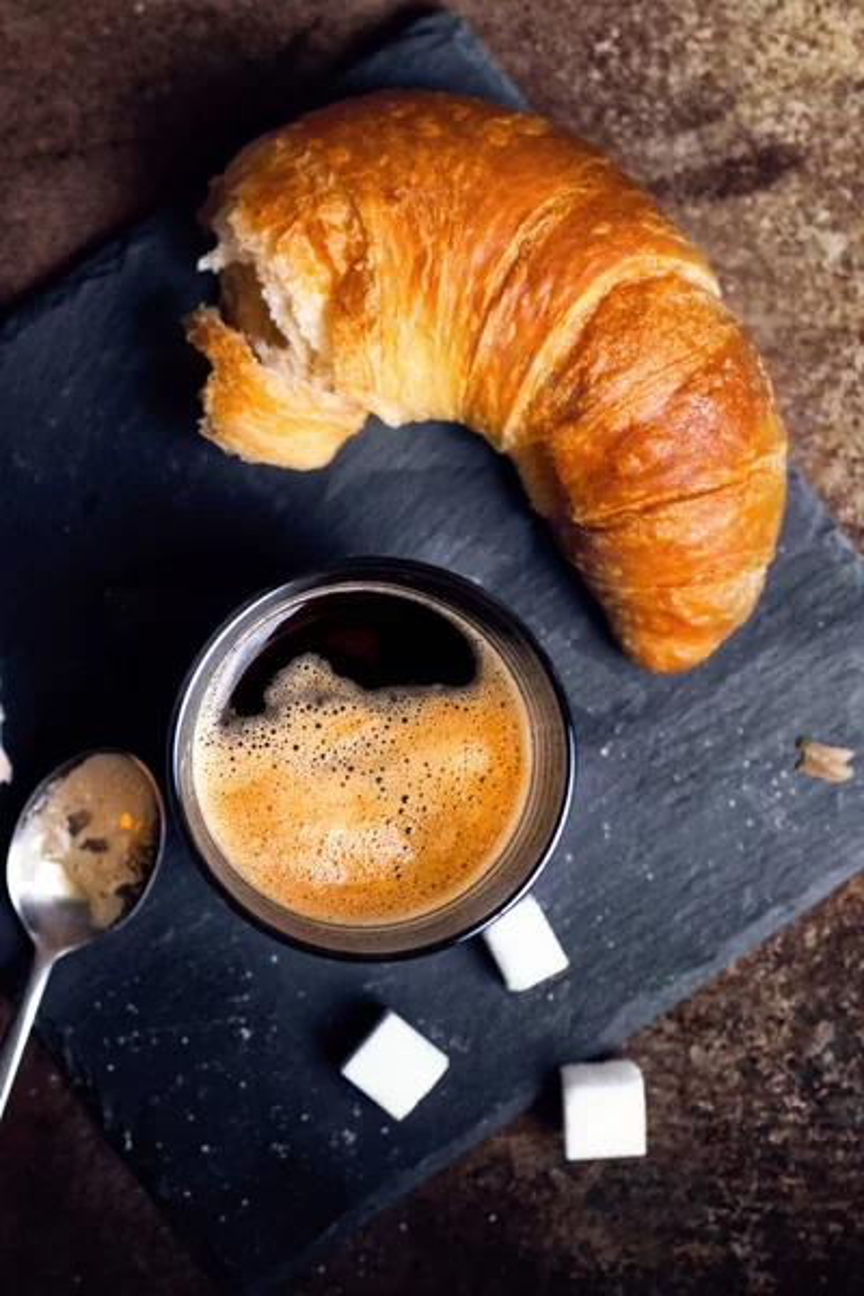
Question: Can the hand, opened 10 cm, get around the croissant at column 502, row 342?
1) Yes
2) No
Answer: 1) Yes

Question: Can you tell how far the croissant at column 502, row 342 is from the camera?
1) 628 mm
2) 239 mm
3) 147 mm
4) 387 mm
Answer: 4) 387 mm

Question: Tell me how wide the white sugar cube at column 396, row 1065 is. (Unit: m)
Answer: 0.019 m

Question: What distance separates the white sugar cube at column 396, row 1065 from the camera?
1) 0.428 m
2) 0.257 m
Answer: 1) 0.428 m

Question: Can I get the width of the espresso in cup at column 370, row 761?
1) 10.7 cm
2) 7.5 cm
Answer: 2) 7.5 cm

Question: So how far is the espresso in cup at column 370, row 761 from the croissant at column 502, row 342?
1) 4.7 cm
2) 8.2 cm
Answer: 2) 8.2 cm

